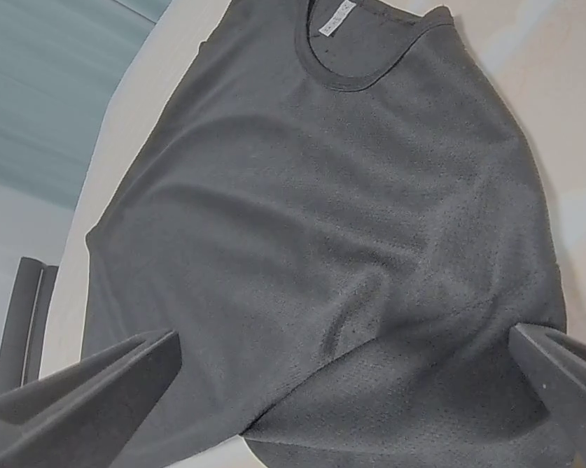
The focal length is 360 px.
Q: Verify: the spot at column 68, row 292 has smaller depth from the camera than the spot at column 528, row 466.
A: no
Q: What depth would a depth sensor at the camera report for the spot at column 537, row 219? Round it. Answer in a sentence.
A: The distance between the lens and the spot at column 537, row 219 is 0.10 metres.
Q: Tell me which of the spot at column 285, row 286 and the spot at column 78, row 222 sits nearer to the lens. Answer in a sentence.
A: Out of the spot at column 285, row 286 and the spot at column 78, row 222, closest to the camera is the spot at column 285, row 286.
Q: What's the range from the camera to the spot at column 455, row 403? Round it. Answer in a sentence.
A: The spot at column 455, row 403 appears at a camera distance of 0.10 metres.
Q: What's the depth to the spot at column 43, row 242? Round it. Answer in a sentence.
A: From where the picture was taken, the spot at column 43, row 242 is about 2.31 metres away.
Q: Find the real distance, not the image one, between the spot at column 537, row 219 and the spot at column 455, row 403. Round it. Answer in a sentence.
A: The real-world distance between the spot at column 537, row 219 and the spot at column 455, row 403 is approximately 0.06 metres.
